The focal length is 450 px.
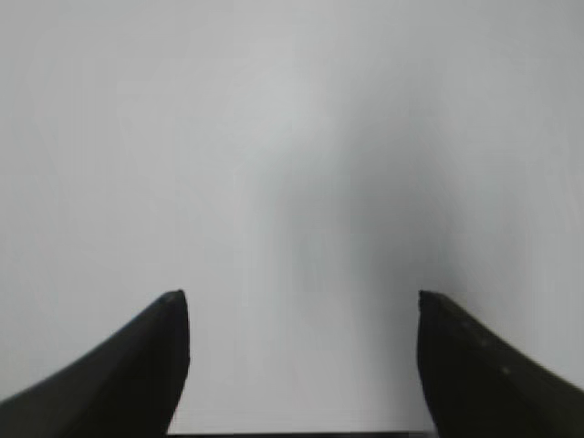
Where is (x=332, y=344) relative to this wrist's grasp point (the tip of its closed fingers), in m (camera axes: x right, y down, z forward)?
(0.026, 0.068, 0.198)

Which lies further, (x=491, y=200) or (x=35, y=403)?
(x=491, y=200)

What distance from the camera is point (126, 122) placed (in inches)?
11.29

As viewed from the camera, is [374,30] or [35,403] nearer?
[35,403]

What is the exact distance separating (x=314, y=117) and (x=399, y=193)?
7.6 centimetres

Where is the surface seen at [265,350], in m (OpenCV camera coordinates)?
(-0.019, 0.104, 0.319)

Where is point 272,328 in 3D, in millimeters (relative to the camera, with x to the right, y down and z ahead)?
(-14, 88, 316)

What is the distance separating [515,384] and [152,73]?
0.869 ft

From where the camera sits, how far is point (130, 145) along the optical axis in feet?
0.95

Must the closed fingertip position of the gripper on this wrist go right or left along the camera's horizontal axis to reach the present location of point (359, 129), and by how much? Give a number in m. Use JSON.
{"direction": "right", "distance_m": 0.041}

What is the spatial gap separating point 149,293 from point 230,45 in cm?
17.3

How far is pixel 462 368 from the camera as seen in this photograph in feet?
0.30

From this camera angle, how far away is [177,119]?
28.7 centimetres

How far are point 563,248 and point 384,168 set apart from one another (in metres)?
0.14

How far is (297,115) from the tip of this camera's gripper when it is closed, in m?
0.19

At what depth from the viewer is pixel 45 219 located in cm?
29.9

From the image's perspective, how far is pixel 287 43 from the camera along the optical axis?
27.8 centimetres

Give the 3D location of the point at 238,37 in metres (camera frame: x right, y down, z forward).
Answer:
(-0.033, -0.102, 0.277)

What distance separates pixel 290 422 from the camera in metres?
0.33

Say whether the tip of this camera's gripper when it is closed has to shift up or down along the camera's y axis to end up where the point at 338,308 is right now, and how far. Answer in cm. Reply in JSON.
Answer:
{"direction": "down", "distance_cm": 4.2}

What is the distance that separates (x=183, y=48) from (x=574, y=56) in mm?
243

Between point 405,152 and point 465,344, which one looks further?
point 405,152

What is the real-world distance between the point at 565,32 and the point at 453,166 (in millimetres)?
104

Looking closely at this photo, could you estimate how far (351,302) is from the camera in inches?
12.33

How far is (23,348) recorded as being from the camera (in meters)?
0.32
